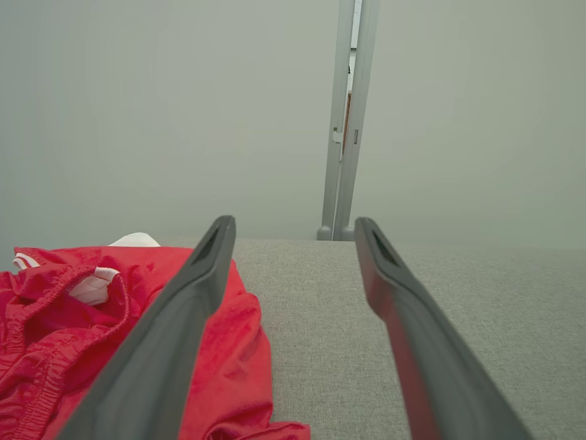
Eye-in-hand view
- So how far away from us is the garment @ column 16, row 343 in this picture, in cm?
- The camera is 21.9 cm from the garment @ column 16, row 343.
- ok so the spot at column 7, row 117 and the spot at column 210, row 348, which one is further away from the camera in this shot
- The spot at column 7, row 117 is further away.
- Let me know the depth of the spot at column 499, row 377. Measure in cm.
- Depth: 26.3 cm.
- How far away from the viewer does the spot at column 506, row 201 sit, in cm?
- 82.1 cm from the camera.
